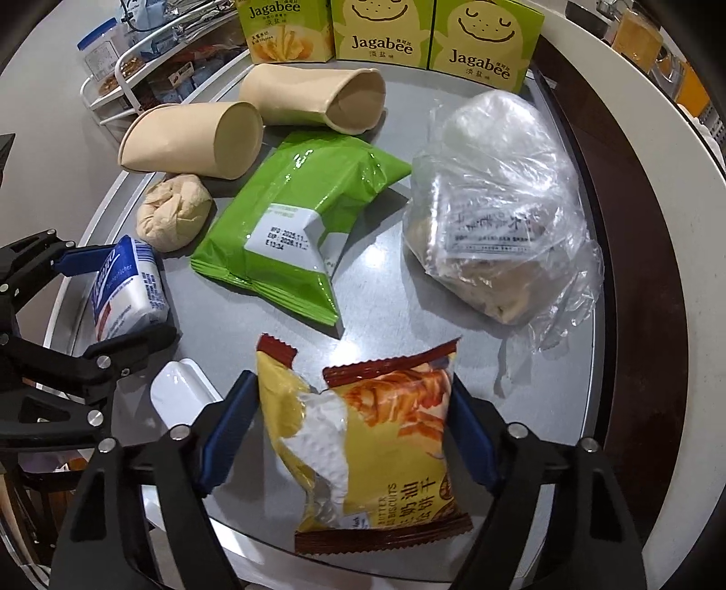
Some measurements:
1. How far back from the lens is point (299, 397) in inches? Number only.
3.5
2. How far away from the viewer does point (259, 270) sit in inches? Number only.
4.7
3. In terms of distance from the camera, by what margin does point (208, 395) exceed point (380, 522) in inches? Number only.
1.8
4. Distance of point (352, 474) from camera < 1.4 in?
no
